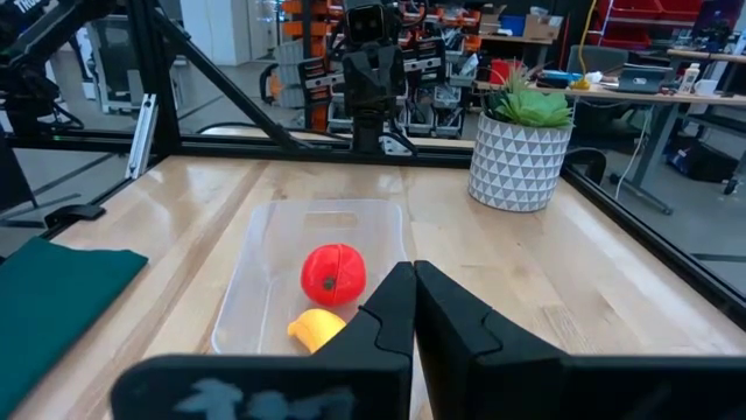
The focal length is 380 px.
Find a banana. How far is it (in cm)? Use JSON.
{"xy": [317, 326], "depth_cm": 29.1}
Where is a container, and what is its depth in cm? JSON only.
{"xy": [247, 309], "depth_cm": 34.7}
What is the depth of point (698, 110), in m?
3.40
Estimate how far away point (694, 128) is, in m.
3.59
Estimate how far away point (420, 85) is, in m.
0.49
